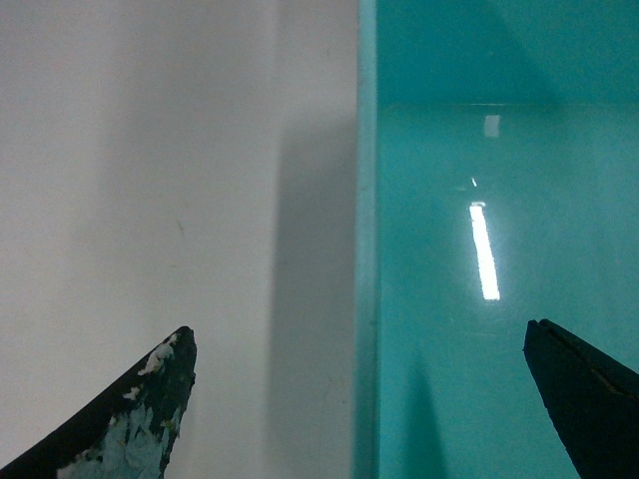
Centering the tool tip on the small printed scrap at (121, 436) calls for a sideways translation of 45 mm to the left.
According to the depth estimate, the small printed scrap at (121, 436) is 69 mm from the camera.
